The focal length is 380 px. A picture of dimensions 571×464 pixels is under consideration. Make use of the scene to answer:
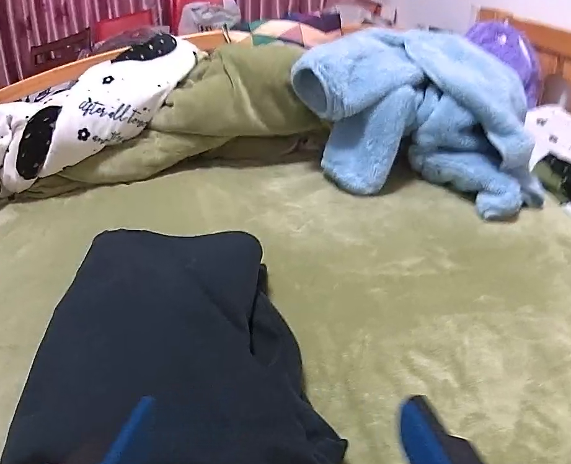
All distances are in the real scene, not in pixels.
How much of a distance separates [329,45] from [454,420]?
2.064 feet

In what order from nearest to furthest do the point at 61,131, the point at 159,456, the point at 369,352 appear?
1. the point at 159,456
2. the point at 369,352
3. the point at 61,131

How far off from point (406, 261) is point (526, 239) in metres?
0.237

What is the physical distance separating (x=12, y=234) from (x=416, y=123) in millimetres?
806

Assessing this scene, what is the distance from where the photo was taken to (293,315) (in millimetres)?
416

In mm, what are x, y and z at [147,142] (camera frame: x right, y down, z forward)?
(-281, -194, 746)

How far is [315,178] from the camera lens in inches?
28.34

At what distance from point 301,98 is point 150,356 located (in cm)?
52.4

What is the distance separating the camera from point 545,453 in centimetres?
25.0

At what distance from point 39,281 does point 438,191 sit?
2.268 ft

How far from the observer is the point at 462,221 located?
0.582 m

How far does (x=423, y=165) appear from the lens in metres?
0.688

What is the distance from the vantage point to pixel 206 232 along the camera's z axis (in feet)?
1.887

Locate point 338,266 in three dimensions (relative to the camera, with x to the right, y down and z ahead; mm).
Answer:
(69, 43, 488)

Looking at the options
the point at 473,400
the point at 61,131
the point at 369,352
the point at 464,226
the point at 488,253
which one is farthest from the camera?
the point at 61,131

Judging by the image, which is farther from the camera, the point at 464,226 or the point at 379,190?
the point at 379,190

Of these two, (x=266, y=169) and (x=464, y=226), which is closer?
(x=464, y=226)

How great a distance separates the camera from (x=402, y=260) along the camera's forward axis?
19.37 inches

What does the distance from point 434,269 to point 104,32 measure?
230.3 centimetres

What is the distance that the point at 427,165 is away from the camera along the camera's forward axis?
68.1 centimetres

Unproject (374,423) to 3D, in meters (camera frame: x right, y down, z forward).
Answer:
(0.080, 0.164, 0.296)

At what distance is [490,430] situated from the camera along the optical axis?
277 millimetres

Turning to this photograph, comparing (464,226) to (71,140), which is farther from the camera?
(71,140)
